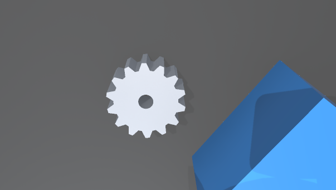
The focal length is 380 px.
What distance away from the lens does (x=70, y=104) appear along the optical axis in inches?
8.65

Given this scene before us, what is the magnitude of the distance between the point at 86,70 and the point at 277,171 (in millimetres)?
114

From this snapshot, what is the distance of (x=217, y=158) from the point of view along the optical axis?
0.202 m

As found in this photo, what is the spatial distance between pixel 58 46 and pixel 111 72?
0.108 ft

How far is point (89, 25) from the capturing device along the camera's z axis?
0.204 m

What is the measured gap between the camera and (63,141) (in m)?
0.228

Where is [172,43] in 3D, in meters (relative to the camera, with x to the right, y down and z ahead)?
(0.003, -0.028, 0.209)

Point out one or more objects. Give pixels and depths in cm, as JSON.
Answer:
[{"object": "block", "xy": [283, 157], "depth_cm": 16.6}, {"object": "gear", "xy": [144, 107], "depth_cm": 20.2}]

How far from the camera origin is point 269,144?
169mm

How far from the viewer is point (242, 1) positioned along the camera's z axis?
202 millimetres

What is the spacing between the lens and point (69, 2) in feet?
0.655

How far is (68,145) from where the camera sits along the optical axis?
229 millimetres

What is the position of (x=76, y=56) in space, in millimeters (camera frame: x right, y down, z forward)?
(-52, -22, 210)

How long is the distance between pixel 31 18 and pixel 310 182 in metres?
0.161
